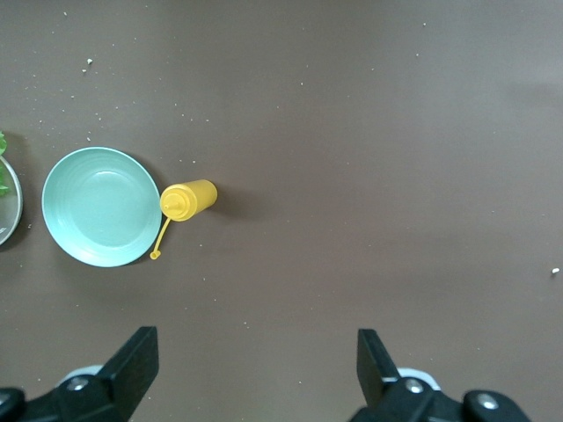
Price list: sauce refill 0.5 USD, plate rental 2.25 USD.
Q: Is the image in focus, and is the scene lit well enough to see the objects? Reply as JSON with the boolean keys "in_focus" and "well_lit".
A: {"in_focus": true, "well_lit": true}
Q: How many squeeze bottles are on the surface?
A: Just one
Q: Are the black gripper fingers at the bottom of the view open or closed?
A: Open, spread apart
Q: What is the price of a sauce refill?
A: 0.5 USD
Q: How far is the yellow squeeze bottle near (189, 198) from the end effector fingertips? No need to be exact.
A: 29 cm
